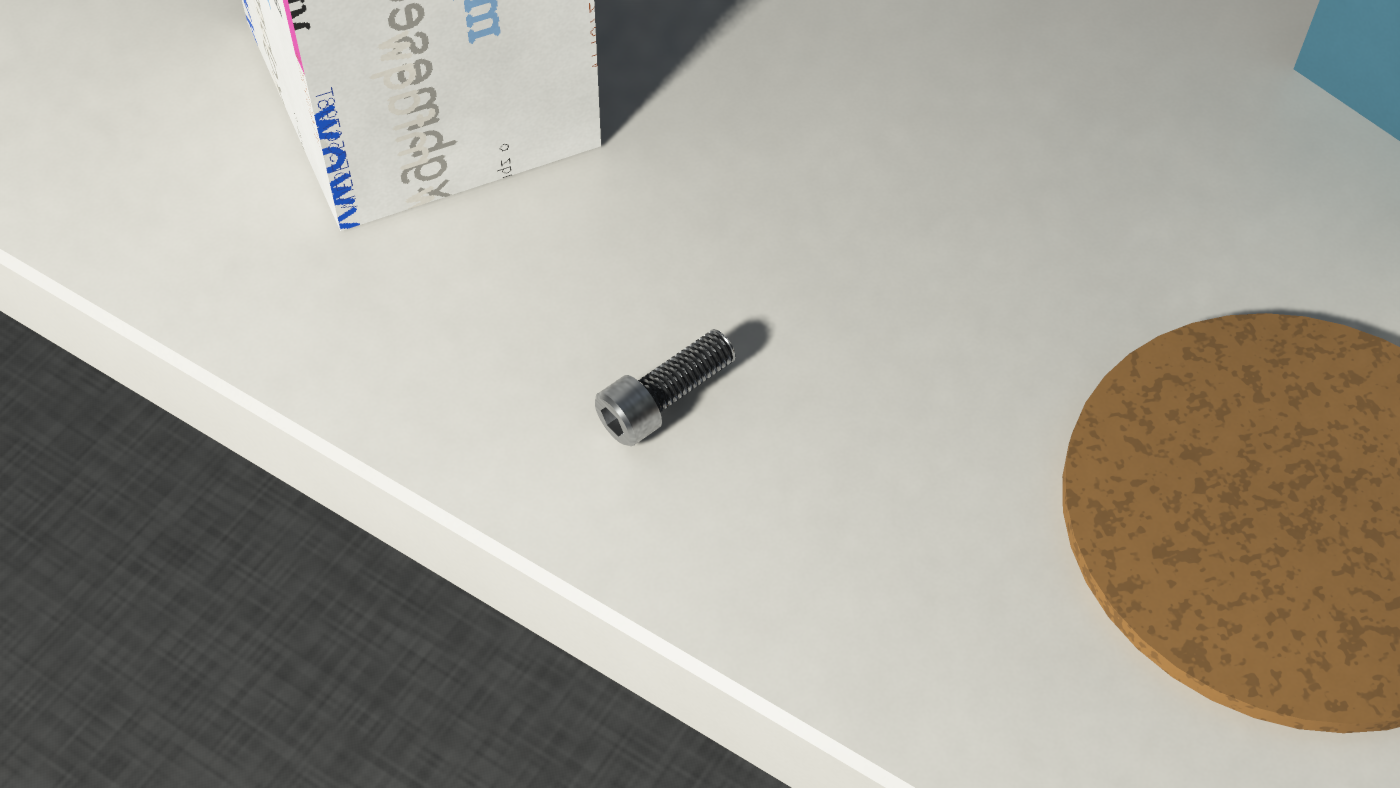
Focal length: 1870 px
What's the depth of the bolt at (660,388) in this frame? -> The camera is 36.6 centimeters from the bolt at (660,388).
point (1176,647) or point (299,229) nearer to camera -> Point (1176,647) is nearer.
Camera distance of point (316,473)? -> Point (316,473) sits about 37.9 centimeters away.
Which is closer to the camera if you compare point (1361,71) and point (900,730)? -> The nearer one is point (900,730).
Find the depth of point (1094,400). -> Somewhere near 37.2 centimeters.
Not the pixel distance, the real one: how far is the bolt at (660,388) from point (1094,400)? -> Approximately 8.6 centimeters.
